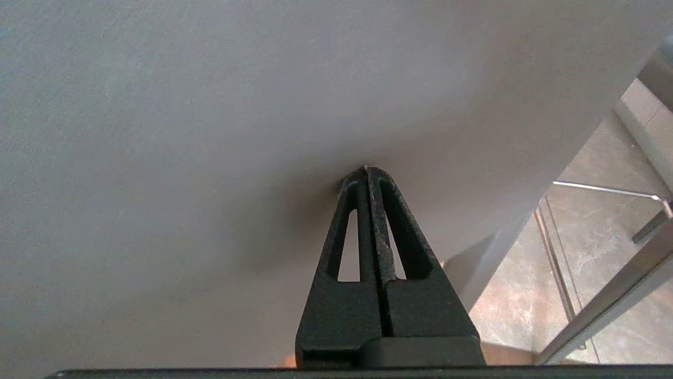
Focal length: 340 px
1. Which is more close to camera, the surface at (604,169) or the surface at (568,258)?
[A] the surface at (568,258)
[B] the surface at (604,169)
[A]
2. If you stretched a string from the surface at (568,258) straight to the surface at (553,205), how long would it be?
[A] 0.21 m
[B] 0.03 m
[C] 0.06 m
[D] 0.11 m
[A]
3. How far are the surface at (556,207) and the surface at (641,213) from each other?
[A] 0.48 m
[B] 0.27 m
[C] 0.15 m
[B]
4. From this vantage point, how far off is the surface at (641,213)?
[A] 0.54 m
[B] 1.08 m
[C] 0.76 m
[B]
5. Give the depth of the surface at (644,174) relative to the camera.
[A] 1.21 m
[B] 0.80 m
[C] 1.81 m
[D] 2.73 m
[A]
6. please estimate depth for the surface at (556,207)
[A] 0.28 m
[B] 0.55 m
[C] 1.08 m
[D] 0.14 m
[C]
